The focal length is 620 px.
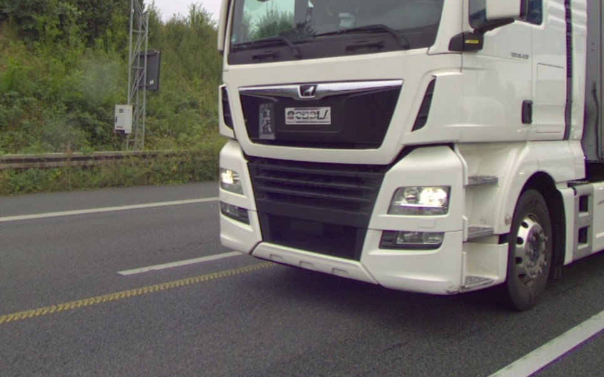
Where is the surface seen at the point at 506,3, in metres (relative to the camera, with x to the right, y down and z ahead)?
(1.38, -1.23, 4.48)

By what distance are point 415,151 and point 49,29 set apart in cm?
1912

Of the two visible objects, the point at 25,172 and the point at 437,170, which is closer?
the point at 437,170

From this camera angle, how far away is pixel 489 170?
520 cm

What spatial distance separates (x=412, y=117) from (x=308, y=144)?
3.34 ft

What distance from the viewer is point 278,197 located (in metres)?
5.49

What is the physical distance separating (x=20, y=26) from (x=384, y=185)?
20.3m

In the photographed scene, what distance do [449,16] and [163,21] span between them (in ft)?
87.2

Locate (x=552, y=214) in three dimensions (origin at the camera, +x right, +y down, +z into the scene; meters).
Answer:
(2.08, 0.19, 5.81)

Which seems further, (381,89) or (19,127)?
(19,127)

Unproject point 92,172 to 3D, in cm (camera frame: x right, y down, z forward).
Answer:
(-483, -32, 1388)

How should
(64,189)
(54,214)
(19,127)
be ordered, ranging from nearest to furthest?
(54,214) < (64,189) < (19,127)

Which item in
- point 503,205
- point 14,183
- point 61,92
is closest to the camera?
point 503,205

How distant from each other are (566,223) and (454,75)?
7.67 feet

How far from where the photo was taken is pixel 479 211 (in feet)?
16.8

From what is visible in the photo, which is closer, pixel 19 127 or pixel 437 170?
pixel 437 170

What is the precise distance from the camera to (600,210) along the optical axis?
6475 mm

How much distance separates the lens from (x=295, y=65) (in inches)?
209

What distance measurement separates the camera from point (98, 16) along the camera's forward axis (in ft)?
77.2

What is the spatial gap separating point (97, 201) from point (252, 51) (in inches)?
251

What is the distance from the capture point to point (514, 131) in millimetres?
5142

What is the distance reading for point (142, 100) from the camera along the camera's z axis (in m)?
20.8

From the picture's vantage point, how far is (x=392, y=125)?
477 cm
